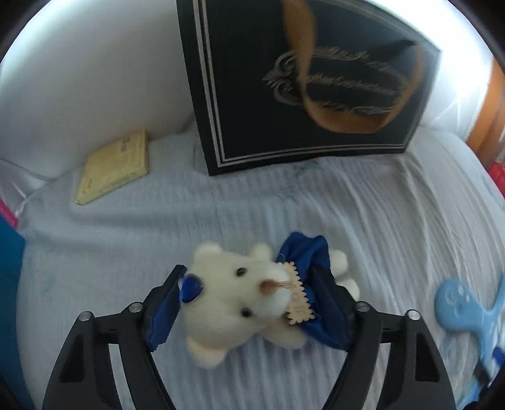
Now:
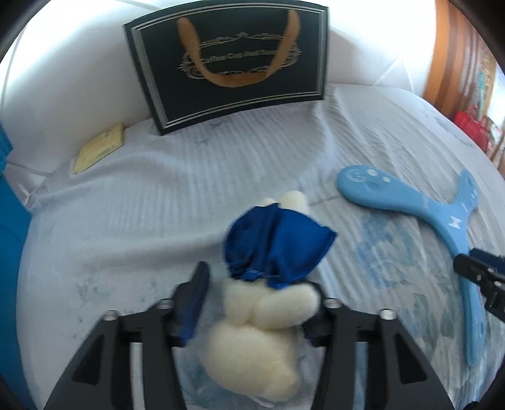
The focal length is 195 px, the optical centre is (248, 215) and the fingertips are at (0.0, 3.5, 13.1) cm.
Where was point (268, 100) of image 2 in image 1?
[359, 149]
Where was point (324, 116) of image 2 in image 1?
[415, 189]
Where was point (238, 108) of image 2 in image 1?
[326, 153]
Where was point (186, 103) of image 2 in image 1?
[259, 138]
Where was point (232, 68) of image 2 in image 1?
[334, 99]
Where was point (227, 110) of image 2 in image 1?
[313, 154]
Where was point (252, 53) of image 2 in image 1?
[363, 86]
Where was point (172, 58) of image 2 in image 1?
[259, 59]
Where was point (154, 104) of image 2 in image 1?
[211, 128]
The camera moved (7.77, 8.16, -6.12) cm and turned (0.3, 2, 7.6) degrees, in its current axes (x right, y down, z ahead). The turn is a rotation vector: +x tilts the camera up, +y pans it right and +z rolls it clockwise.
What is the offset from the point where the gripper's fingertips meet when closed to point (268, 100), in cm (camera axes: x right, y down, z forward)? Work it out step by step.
In image 1: (359, 149)
Lens distortion: too large to triangulate
Depth by eye ≈ 25.1 cm
Right of the camera ≈ 2.8 cm
Down from the camera ≈ -16.9 cm
Offset = (right, down, depth) - fingertips = (2.8, -16.9, 25.1) - (0.0, 3.5, 13.1) = (2.8, -20.4, 12.0) cm
If I closed now, would that point be between the fingertips? no
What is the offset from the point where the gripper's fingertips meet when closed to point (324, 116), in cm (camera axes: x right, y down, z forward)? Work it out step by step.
In image 1: (415, 189)
Lens distortion: too large to triangulate
Depth by eye ≈ 23.5 cm
Right of the camera ≈ 10.6 cm
Down from the camera ≈ -13.9 cm
Offset = (right, down, depth) - fingertips = (10.6, -13.9, 23.5) - (0.0, 3.5, 13.1) = (10.6, -17.4, 10.4) cm
If I closed now, would that point be between the fingertips? no
